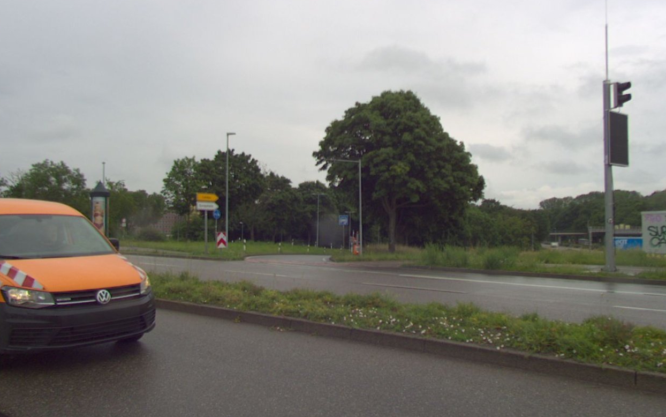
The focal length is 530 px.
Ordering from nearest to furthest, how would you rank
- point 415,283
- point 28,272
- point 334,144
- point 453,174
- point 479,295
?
point 28,272 < point 479,295 < point 415,283 < point 334,144 < point 453,174

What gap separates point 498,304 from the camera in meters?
9.83

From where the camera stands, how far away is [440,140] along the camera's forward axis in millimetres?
38283

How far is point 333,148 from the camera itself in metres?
40.6

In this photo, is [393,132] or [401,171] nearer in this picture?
[401,171]

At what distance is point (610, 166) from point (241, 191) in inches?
2429

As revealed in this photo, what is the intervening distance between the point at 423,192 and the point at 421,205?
7.28 m

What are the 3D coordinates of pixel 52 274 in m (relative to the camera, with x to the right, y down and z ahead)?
(-3.59, 0.82, 6.76)

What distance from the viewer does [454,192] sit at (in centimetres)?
3766

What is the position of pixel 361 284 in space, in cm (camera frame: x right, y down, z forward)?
(73, 192, 1394)

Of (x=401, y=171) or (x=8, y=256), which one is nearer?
(x=8, y=256)

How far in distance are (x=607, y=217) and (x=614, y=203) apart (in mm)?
480

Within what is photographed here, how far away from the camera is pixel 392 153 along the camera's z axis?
3683 cm

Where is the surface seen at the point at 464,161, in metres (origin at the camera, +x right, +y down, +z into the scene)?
(9.36, -3.22, 38.21)

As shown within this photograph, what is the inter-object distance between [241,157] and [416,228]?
27.7m

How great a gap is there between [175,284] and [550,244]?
2498cm

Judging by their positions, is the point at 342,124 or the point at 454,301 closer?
the point at 454,301

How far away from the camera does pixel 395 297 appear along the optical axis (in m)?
10.9

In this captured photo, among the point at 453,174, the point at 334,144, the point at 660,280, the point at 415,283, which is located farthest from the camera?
the point at 453,174

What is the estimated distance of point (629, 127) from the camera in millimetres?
18026

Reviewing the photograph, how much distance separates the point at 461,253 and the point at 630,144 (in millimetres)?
7088

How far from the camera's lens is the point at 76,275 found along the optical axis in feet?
23.6

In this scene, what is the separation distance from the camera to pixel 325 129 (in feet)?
144
